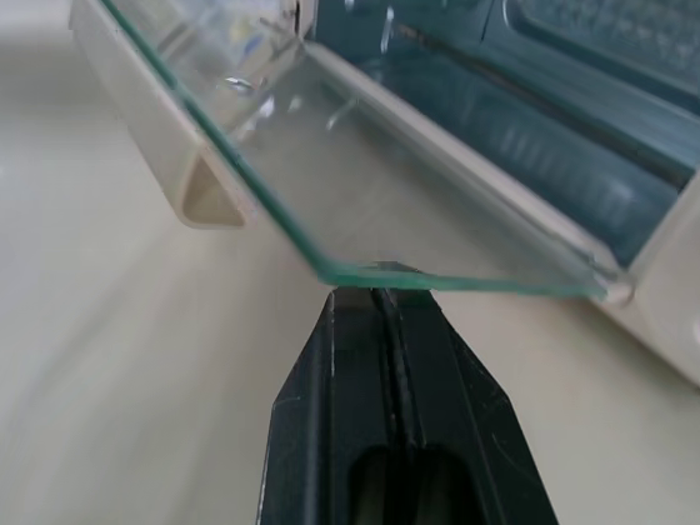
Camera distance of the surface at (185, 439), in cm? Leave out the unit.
15.3
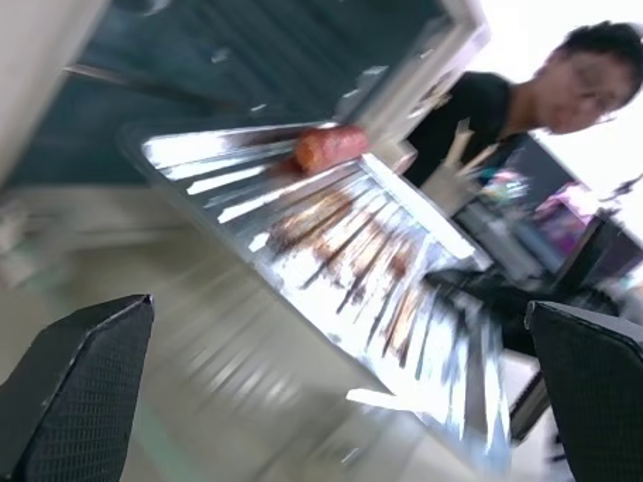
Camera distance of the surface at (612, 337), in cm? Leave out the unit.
7.8
